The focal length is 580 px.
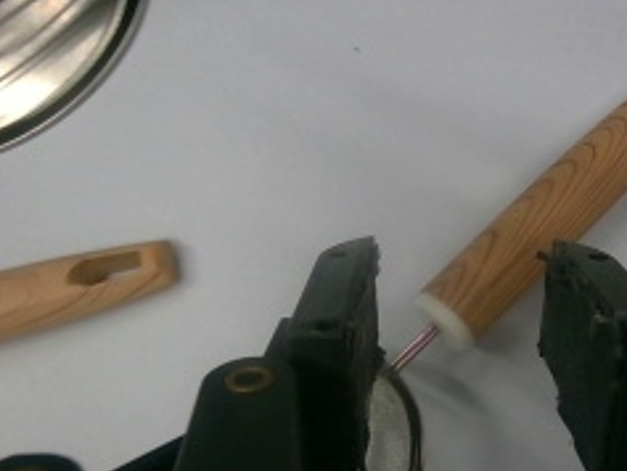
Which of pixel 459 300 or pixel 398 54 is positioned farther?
pixel 398 54

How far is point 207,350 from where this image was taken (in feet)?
0.615

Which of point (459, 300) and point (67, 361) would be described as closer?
point (459, 300)

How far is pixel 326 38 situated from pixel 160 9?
0.238ft

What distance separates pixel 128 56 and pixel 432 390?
0.573 feet

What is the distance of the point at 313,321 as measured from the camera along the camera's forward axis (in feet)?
0.254

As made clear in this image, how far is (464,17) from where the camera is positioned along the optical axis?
0.212 meters

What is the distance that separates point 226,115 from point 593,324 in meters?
0.170

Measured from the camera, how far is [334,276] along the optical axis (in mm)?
91

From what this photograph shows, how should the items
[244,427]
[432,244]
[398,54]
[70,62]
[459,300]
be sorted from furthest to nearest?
[70,62] → [398,54] → [432,244] → [459,300] → [244,427]

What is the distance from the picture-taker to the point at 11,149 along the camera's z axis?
238 mm

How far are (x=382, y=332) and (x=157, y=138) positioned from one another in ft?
0.367

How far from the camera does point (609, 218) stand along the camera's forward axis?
171 millimetres

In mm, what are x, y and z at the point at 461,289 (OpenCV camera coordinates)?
(39, 14, 146)

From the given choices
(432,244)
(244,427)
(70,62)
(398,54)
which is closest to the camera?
(244,427)

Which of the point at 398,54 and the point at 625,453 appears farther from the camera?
the point at 398,54

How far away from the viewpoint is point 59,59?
0.803 feet

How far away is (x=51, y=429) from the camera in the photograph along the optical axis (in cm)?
19.0

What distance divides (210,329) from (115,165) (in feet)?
0.247

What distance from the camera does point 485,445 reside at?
15.6 centimetres

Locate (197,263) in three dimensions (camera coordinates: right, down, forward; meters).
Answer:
(-0.038, 0.009, 0.200)

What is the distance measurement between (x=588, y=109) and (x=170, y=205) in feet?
0.486

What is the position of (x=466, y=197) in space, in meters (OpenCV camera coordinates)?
(0.051, -0.013, 0.185)
